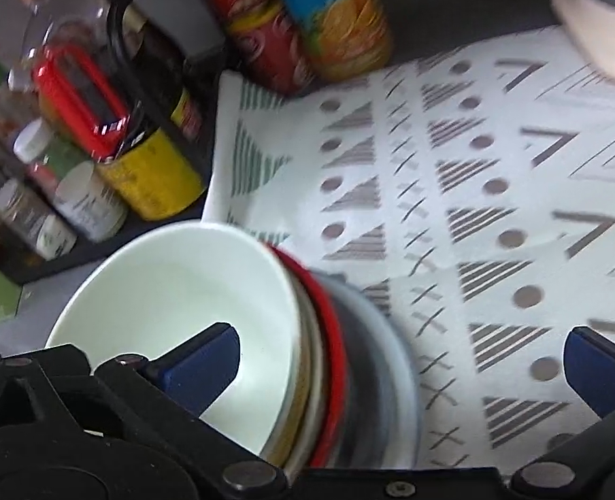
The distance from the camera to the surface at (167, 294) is 264 millimeters.
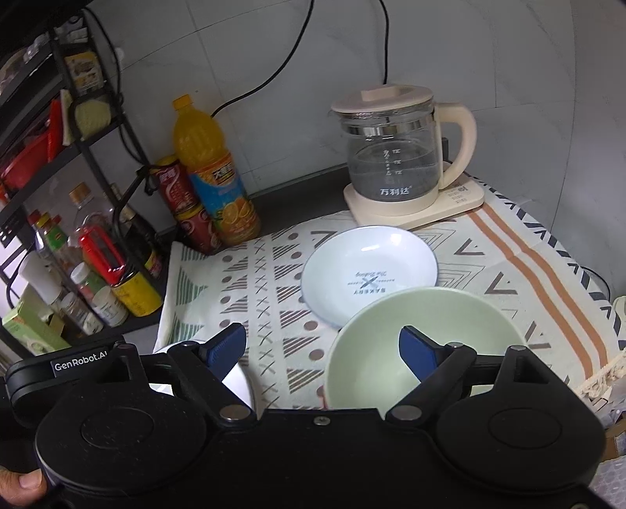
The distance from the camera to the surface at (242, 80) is 410 millimeters.
